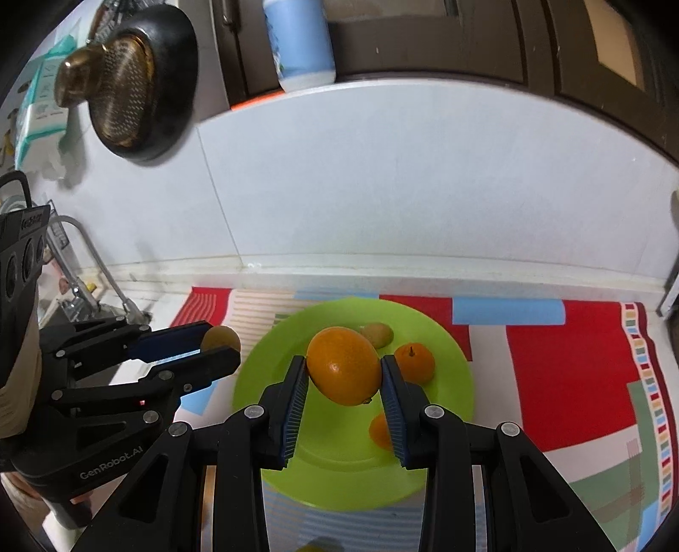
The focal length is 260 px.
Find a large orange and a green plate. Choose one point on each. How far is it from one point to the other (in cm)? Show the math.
Large orange: at (343, 363), depth ≈ 10.3 cm
Green plate: at (338, 468), depth ≈ 17.2 cm
Offset in the image plane ≈ 11.0 cm
Depth offset = 17.2 − 10.3 = 6.9 cm
Total distance = √(offset in the image plane² + depth offset²) = √(11.0² + 6.9²) = 13.0 cm
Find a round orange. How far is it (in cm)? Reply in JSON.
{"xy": [416, 361], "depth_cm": 20.8}
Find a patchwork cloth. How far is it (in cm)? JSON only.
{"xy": [541, 378], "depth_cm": 20.0}
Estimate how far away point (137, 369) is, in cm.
27.4
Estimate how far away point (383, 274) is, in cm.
29.2
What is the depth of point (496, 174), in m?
0.199
